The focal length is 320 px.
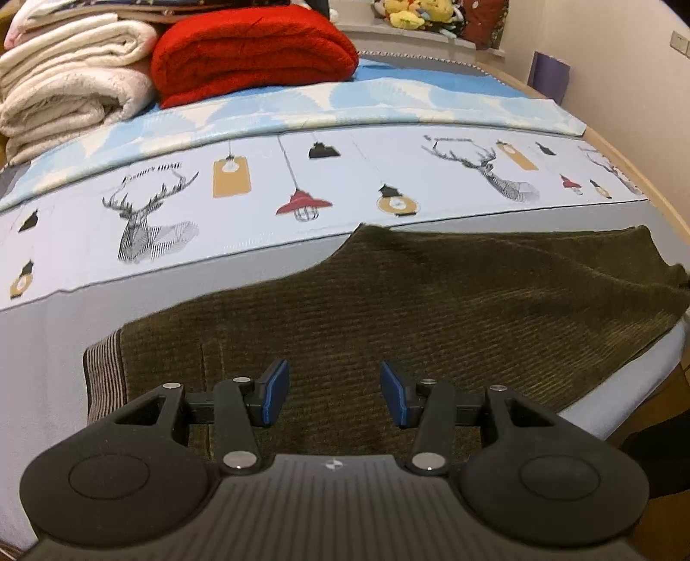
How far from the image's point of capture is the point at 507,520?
0.039 m

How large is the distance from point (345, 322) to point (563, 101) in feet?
5.620

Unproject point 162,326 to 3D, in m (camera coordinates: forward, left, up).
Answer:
(0.252, 0.153, -0.033)

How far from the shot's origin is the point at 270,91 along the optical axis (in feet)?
2.395

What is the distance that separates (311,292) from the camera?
0.308m

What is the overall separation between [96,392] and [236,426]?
0.234m

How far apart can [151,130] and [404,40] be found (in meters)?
1.177

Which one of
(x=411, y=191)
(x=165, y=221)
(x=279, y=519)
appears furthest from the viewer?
(x=411, y=191)

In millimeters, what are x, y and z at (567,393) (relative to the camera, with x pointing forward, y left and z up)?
(263, -245, -111)

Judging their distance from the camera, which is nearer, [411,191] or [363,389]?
[363,389]

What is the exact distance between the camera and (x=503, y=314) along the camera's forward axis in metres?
0.317

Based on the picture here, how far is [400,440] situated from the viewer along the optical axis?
0.771 ft

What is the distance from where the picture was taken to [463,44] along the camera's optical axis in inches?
44.78

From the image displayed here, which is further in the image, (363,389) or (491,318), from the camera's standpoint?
(491,318)

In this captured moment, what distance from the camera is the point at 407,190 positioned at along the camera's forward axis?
484 millimetres

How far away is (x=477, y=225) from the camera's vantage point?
0.442 m

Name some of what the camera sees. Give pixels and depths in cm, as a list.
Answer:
- olive corduroy pants (430, 310): 31.9 cm
- printed coverlet (259, 189): 46.6 cm
- red blanket (254, 52): 64.1 cm

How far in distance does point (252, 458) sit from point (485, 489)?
0.048 metres
